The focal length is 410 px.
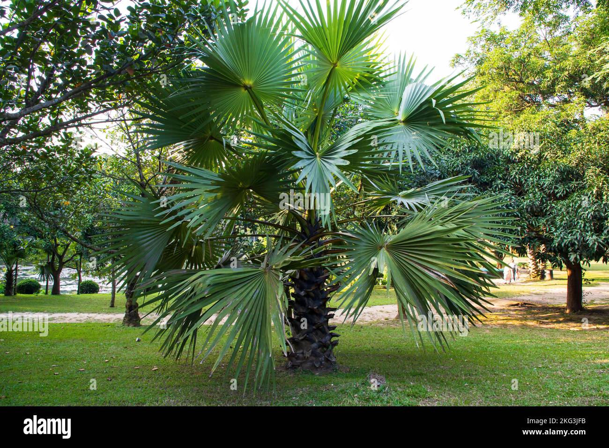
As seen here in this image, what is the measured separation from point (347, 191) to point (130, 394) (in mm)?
6036

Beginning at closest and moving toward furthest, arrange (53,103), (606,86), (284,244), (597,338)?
(53,103), (284,244), (597,338), (606,86)

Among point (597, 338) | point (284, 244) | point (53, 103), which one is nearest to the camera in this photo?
point (53, 103)

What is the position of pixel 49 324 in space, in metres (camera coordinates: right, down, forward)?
(-6.68, 2.62, 10.79)

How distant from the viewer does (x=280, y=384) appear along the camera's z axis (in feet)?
17.7

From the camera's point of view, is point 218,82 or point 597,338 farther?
point 597,338

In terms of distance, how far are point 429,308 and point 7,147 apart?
6846 millimetres

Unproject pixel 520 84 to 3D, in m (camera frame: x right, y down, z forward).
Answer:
(6.94, -4.49, 13.27)

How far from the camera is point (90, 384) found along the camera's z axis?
5.28 metres

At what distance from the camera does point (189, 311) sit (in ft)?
11.9

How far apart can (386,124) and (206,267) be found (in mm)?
3154

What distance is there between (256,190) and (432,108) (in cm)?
235

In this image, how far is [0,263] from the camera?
22625 mm

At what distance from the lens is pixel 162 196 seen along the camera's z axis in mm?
5629

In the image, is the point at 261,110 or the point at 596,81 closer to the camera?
the point at 261,110

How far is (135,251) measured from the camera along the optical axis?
198 inches

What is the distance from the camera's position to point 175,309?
428 centimetres

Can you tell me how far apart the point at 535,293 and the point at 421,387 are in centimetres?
1506

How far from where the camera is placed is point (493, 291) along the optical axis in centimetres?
1923

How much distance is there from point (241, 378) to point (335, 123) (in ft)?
18.1

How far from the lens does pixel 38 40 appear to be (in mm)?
4223

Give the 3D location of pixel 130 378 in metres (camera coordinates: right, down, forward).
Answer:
(-2.38, 2.12, 5.66)
